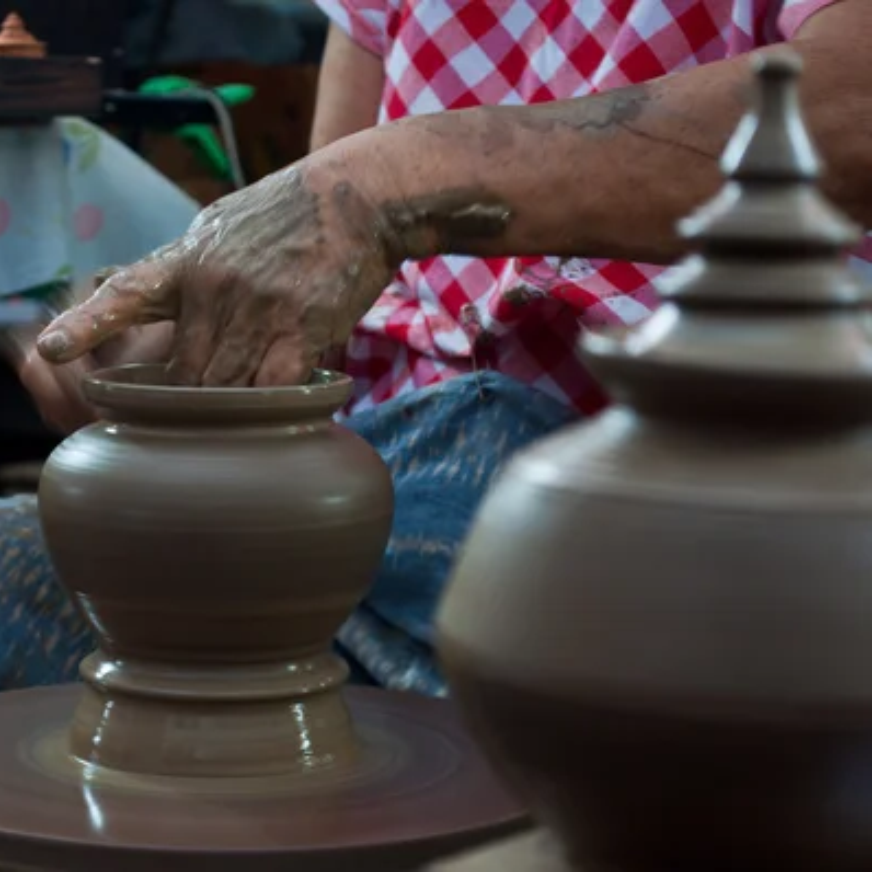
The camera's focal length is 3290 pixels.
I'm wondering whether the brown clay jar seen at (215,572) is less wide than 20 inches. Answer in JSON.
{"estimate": true}
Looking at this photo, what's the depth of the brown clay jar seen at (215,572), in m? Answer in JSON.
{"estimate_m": 1.665}
